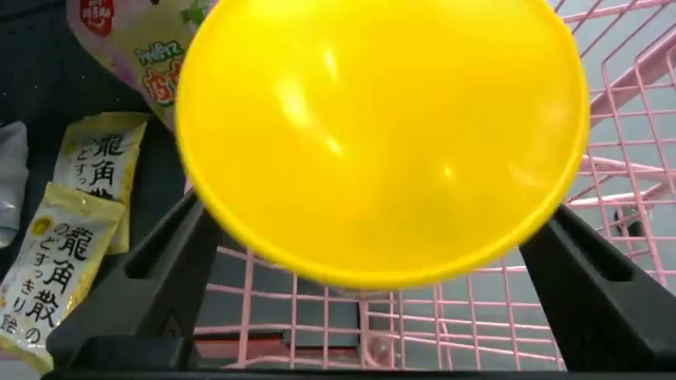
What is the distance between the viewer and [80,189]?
1.444ft

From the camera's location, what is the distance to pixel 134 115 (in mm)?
468

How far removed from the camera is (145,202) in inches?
17.11

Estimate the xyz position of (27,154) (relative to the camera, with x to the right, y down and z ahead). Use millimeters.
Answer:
(-451, -55, 510)

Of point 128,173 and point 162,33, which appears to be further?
point 128,173

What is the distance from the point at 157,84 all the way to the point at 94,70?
15.5 centimetres

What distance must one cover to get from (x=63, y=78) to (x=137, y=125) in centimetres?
8.9

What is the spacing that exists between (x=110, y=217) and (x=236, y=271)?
170mm

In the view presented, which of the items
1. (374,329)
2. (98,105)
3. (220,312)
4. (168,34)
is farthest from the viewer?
(374,329)

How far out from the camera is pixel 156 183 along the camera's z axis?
1.441ft

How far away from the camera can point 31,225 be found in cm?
43.5

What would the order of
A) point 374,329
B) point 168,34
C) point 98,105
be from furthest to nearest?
point 374,329
point 98,105
point 168,34

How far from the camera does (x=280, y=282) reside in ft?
1.289

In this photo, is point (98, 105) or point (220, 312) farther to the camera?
point (98, 105)

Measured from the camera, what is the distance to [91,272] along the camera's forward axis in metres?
0.398

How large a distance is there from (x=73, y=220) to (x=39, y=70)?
0.176 meters

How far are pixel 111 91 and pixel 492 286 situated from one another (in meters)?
0.773

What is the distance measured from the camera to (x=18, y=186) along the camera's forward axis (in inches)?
18.98

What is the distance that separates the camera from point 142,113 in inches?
18.51

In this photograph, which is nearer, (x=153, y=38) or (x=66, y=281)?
(x=153, y=38)

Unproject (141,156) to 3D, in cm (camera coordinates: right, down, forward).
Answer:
(-25.6, -4.6, 45.5)

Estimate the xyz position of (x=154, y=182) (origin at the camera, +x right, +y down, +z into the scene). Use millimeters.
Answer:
(-230, -12, 440)
